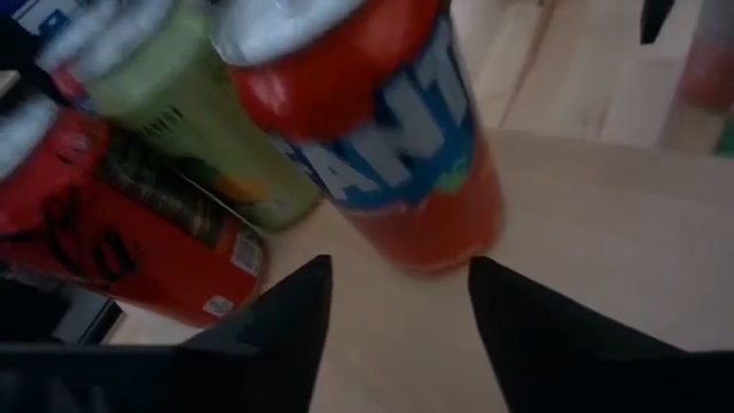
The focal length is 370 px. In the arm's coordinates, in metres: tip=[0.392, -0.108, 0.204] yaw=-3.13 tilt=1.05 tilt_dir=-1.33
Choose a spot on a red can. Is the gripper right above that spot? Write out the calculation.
Red can: pixel (110, 225)
Where the gripper would land: (448, 335)
Offset right in the image ≈ -0.107 m
Offset up in the image ≈ 0.029 m
Image right, in the arm's axes = (cos(yaw), sin(yaw)) = (cos(-3.13), sin(-3.13)) = (-1.000, -0.012)
Image up, in the arm's axes = (-sin(yaw), cos(yaw)) = (0.012, -1.000)
Move = offset right · image right + offset up · image up = -0.107 · (-1.000, -0.012) + 0.029 · (0.012, -1.000) = (0.107, -0.028) m
Target = tip + move = (0.392, -0.108) + (0.107, -0.028) = (0.499, -0.136) m
Distance to move = √(0.107² + (-0.028)²) = 0.111 m
Lined up (within 0.02 m)? 0.111 ≥ 0.02, so no
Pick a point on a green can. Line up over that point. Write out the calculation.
Green can: pixel (151, 72)
Where the gripper would land: (448, 335)
Offset right in the image ≈ -0.084 m
Offset up in the image ≈ 0.081 m
Image right, in the arm's axes = (cos(yaw), sin(yaw)) = (cos(-3.13), sin(-3.13)) = (-1.000, -0.012)
Image up, in the arm's axes = (-sin(yaw), cos(yaw)) = (0.012, -1.000)
Move = offset right · image right + offset up · image up = -0.084 · (-1.000, -0.012) + 0.081 · (0.012, -1.000) = (0.085, -0.080) m
Target = tip + move = (0.392, -0.108) + (0.085, -0.080) = (0.477, -0.188) m
Distance to move = √(0.085² + (-0.080)²) = 0.117 m
Lined up to begin with (within 0.02 m)? 0.117 ≥ 0.02, so no
